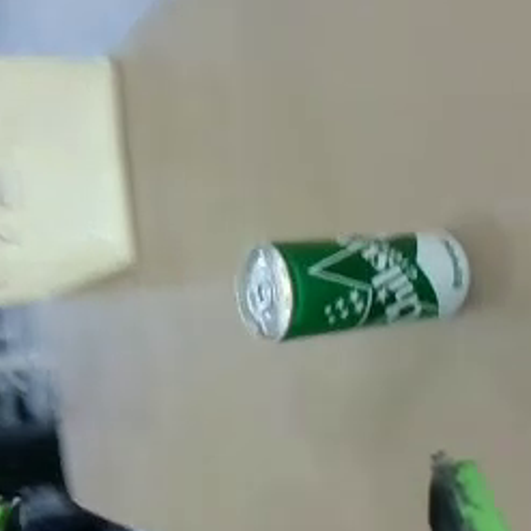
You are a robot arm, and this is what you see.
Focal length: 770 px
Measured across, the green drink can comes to 1.9 inches.
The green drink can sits 15.0 inches from the camera.
